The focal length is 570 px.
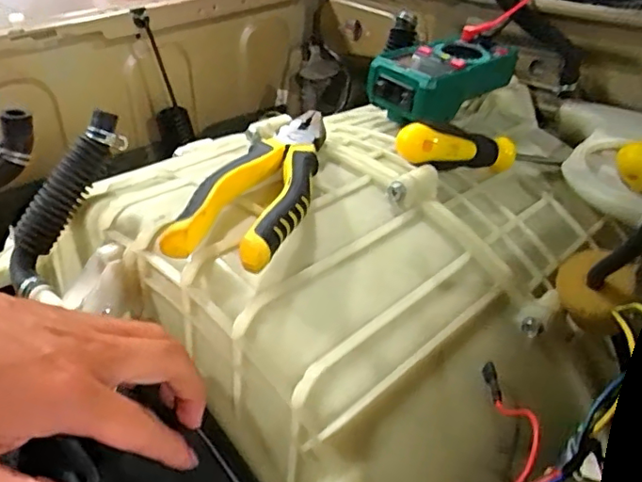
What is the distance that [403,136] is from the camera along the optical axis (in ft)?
1.262

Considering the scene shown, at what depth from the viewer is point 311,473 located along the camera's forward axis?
0.267m

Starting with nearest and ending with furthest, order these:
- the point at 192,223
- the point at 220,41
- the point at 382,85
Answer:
the point at 192,223, the point at 382,85, the point at 220,41

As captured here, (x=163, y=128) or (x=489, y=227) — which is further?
(x=163, y=128)

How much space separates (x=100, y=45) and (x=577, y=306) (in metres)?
0.474

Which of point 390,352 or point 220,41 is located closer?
point 390,352

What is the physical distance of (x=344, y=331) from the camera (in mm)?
281

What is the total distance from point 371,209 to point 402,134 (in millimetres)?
67

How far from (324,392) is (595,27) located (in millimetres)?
451

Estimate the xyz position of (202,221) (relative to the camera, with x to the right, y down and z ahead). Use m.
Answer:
(-0.059, -0.010, 0.285)

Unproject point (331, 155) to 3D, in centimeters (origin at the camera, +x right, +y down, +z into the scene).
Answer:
(0.8, -6.0, 39.8)

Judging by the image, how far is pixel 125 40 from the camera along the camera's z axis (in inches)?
21.86

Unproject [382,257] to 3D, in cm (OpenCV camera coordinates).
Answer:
(3.5, 0.9, 32.3)

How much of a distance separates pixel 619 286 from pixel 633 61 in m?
0.323

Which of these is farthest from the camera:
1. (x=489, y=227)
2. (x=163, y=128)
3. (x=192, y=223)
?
(x=163, y=128)

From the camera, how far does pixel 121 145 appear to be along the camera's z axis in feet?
1.188

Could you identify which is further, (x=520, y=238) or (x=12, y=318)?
(x=520, y=238)

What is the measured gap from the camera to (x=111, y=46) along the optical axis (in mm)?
551

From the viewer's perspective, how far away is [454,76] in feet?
1.471

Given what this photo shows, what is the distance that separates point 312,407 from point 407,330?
69 mm

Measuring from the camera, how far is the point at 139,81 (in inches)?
23.42

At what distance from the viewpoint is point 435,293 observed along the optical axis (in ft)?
1.049

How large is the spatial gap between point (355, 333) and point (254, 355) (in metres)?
0.051
